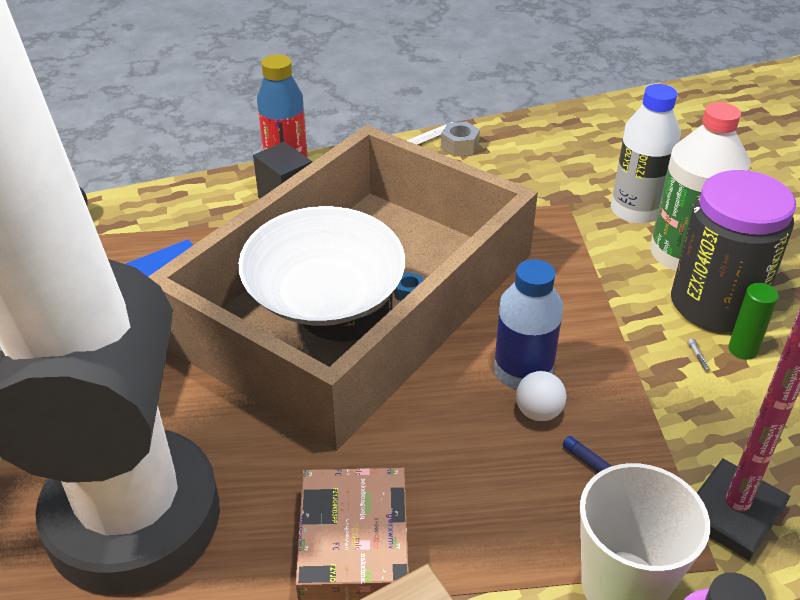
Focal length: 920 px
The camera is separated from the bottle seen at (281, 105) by 93.4 cm.
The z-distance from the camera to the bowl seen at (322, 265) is 81.8 cm.
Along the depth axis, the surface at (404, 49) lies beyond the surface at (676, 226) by 172.2 cm.
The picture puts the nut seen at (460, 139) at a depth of 102.1 cm.
